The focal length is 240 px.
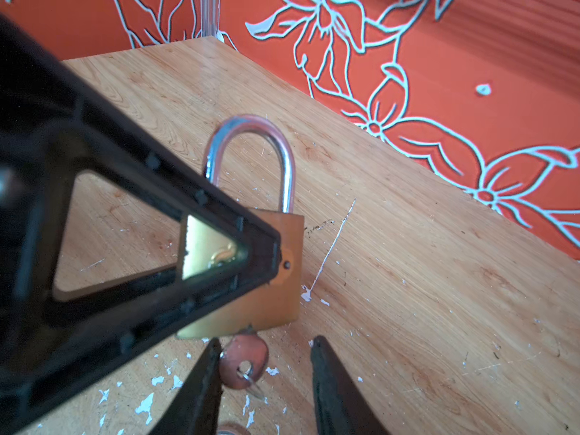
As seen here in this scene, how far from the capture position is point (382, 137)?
20.94 inches

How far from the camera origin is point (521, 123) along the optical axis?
40.7 centimetres

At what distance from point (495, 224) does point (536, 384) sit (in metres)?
0.227

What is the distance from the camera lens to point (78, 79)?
0.131 ft

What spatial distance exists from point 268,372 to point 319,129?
0.393 metres

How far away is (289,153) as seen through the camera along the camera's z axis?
9.9 centimetres

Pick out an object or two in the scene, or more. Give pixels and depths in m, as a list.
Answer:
- key [243, 361]: 0.085 m

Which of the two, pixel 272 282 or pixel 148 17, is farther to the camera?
pixel 148 17

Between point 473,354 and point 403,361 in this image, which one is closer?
point 403,361

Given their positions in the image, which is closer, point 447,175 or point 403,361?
point 403,361

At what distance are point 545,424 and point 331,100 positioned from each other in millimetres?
542

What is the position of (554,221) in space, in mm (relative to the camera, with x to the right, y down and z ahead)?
(431, 5, 445)

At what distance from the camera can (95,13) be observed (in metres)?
0.433

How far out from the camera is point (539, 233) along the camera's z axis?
0.464 metres

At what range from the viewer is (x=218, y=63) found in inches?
21.09

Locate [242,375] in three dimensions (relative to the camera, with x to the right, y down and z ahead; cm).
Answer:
(-1.7, 5.1, 8.5)

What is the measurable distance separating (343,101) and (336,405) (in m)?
0.564

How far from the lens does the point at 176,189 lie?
5.9cm
